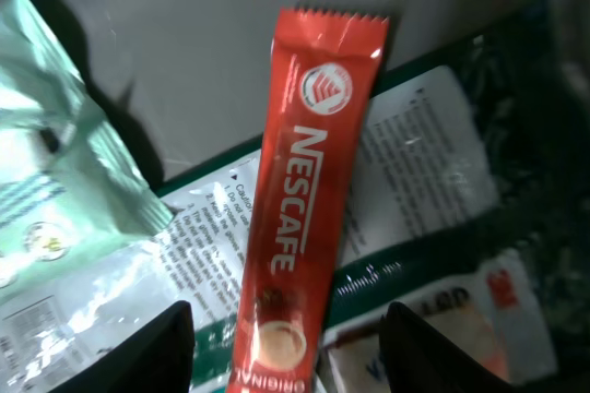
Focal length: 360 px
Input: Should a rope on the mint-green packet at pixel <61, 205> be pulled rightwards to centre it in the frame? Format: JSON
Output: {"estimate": "yes"}
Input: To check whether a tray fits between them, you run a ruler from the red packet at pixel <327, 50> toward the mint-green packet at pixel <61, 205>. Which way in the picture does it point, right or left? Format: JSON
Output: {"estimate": "left"}
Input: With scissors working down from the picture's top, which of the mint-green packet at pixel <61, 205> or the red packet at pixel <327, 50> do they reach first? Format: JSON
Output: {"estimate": "the red packet"}
